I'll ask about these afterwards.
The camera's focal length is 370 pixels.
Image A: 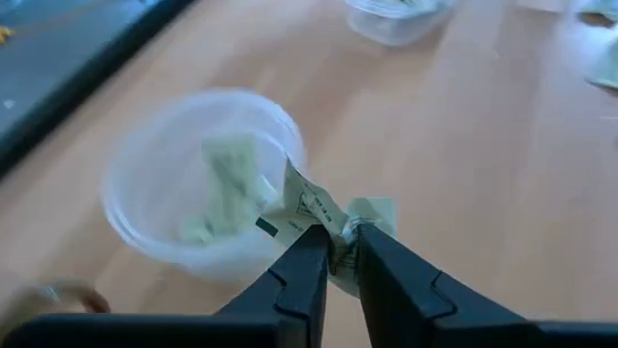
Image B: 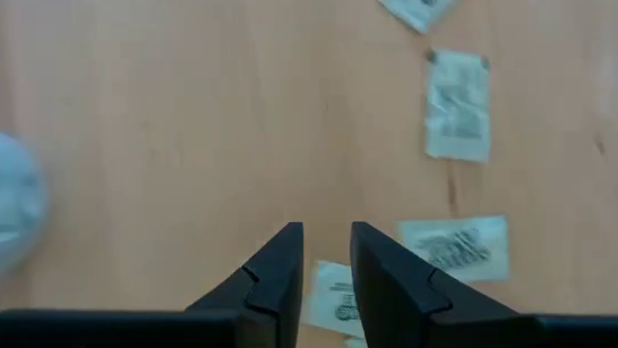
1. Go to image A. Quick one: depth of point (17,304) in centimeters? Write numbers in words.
Twenty-four centimetres.
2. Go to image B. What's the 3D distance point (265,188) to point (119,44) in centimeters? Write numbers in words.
Twelve centimetres.
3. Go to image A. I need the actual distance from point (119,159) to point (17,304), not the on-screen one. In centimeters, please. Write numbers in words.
Fourteen centimetres.
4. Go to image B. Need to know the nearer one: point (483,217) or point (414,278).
Point (414,278).
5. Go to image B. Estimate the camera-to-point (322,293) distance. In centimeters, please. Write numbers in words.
Nineteen centimetres.
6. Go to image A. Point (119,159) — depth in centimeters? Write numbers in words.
Nineteen centimetres.
